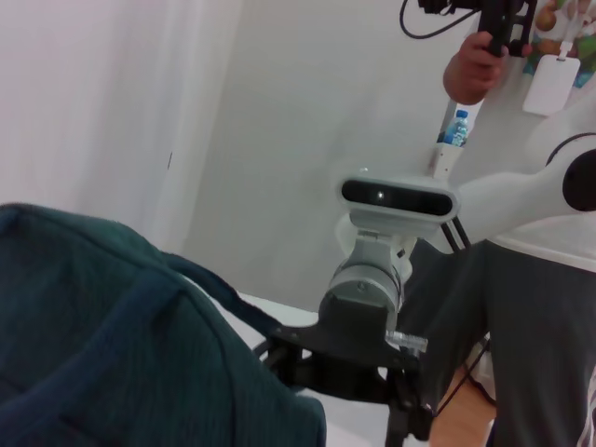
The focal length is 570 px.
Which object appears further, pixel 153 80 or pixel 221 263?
pixel 221 263

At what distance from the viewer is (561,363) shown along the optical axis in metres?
1.006

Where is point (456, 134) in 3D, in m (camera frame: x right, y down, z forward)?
(0.481, -0.268, 1.668)

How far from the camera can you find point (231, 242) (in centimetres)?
169.0

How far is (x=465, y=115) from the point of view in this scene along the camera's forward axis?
1658 mm

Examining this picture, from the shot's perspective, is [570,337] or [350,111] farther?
[350,111]

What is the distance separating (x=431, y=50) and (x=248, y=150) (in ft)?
1.944

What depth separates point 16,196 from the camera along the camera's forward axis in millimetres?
765

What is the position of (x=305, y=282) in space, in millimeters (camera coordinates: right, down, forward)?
(41, 172, 1722)

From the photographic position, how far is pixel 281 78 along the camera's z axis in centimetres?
161.5

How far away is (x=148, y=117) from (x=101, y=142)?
0.187 meters

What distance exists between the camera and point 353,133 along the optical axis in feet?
5.427

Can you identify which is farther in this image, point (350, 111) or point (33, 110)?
point (350, 111)

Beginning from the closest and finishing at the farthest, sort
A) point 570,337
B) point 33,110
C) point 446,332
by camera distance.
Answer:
point 33,110 < point 570,337 < point 446,332

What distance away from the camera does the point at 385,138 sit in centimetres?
166.1

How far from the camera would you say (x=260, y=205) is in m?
1.677

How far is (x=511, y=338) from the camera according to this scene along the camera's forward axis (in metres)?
1.051

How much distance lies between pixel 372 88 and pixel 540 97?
0.685 m

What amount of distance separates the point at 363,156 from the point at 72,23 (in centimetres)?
103.1

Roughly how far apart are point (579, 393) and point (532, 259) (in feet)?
0.811

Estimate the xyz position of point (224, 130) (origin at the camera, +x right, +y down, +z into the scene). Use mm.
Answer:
(-194, -274, 1631)

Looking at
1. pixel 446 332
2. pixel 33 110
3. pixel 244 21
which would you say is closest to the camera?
pixel 33 110

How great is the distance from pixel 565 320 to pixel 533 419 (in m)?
0.194
